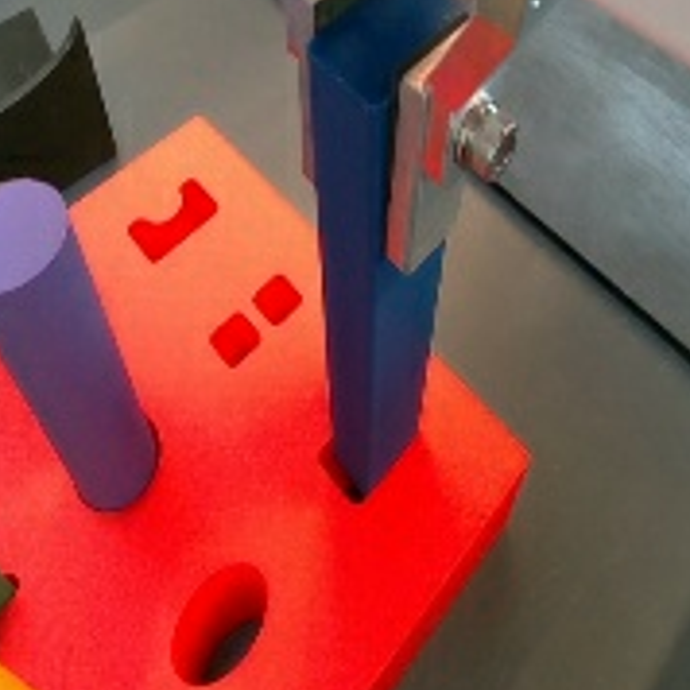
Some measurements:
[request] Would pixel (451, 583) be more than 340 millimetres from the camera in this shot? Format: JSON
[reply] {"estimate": false}
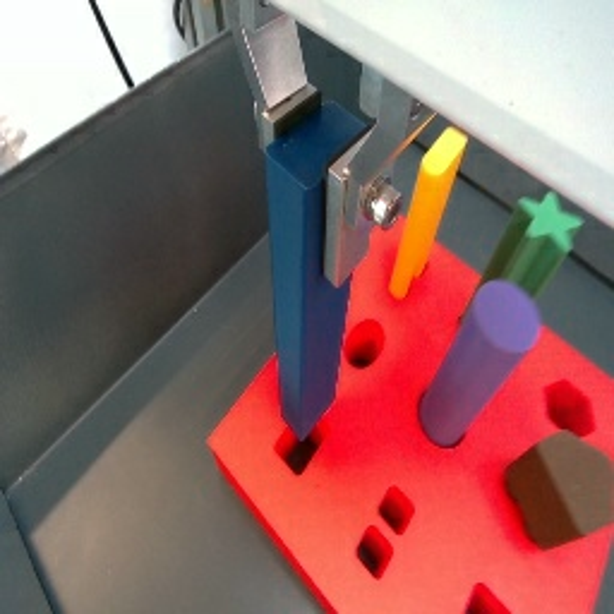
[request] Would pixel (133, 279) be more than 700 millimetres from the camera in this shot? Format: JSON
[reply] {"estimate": false}
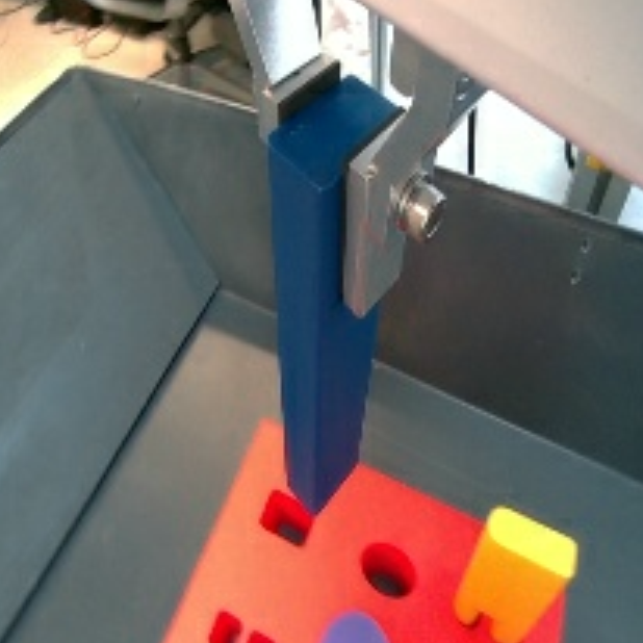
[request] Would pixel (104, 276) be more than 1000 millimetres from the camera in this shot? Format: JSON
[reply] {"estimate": false}
